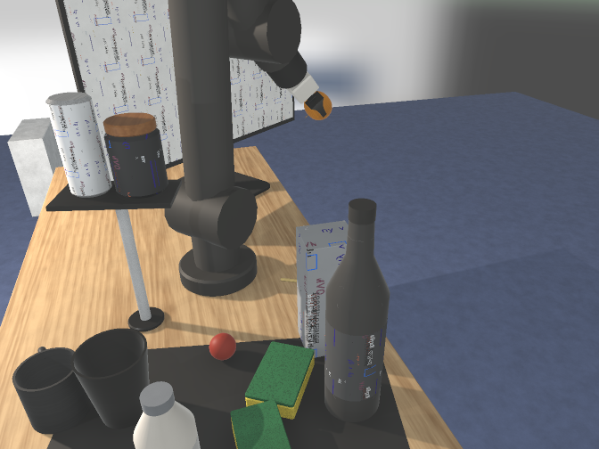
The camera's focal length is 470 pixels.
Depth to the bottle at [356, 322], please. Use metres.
It's about 0.527 metres away.
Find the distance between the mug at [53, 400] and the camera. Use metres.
0.588 metres from the camera.
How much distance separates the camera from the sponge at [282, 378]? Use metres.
It's roughly 0.641 metres from the lens.
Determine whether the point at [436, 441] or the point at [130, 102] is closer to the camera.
The point at [436, 441] is nearer.
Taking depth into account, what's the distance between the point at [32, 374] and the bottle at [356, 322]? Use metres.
Estimated: 0.432 metres.
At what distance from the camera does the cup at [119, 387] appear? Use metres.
Its depth is about 0.570 metres.
